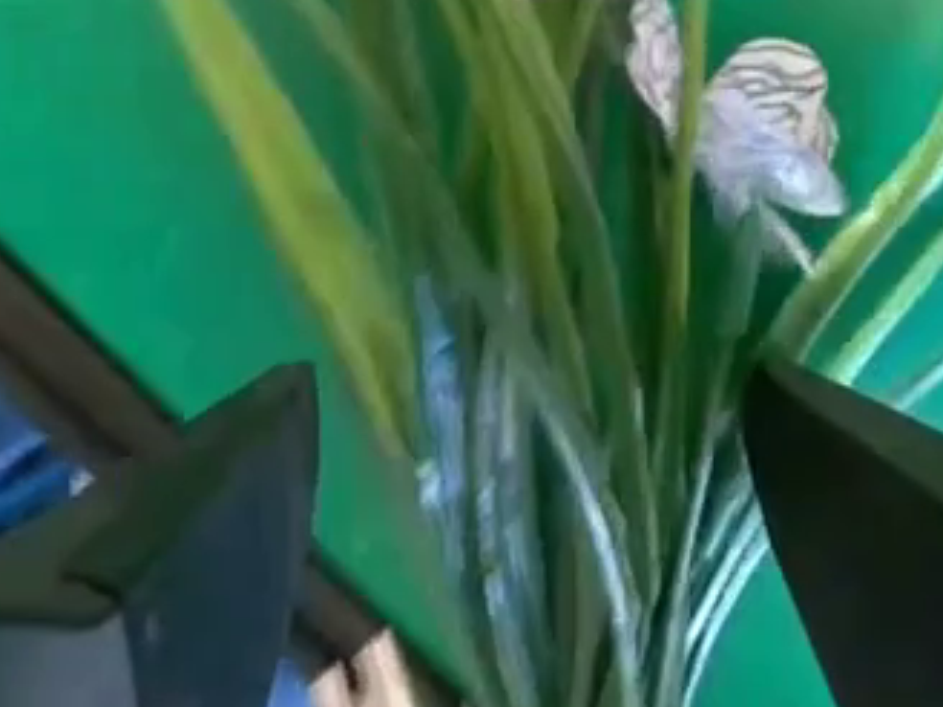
How far off are the gripper fingertips from the green stems at 544,297? (Unit: cm)
I'd put it at 1.1 centimetres.
